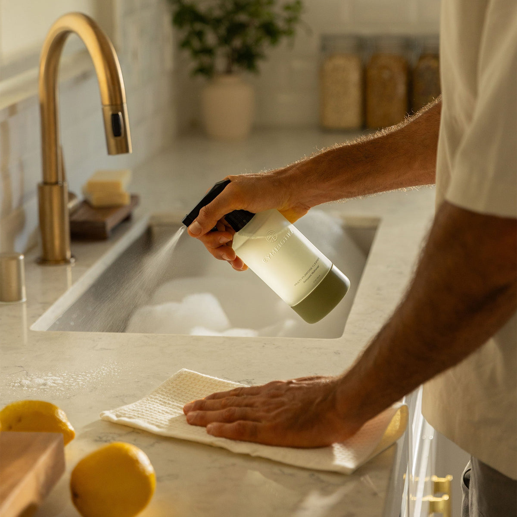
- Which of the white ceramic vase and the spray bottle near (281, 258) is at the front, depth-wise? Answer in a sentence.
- The spray bottle is nearer.
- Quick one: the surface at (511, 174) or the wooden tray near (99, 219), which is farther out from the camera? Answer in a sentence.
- The more distant is the wooden tray near (99, 219).
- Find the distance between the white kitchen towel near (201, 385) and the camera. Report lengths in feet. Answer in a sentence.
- That's 4.4 ft.
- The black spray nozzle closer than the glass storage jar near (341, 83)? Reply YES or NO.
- YES
